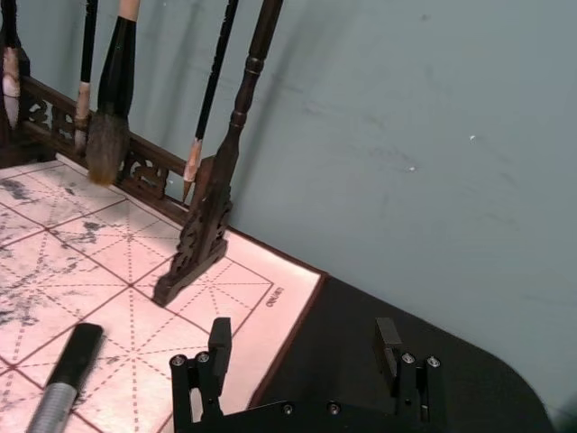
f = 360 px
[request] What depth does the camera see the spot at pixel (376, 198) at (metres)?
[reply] 0.380 m, roughly.
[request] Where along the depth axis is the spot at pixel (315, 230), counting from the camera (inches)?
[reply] I'd say 16.3 in.
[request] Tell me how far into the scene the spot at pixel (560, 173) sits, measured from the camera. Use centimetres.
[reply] It's roughly 32.0 cm from the lens.
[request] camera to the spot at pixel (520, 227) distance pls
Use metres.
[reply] Depth: 0.345 m.
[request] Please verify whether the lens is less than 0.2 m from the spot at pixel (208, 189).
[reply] No
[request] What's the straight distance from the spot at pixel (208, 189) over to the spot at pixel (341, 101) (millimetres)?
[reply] About 168 mm, straight-line.
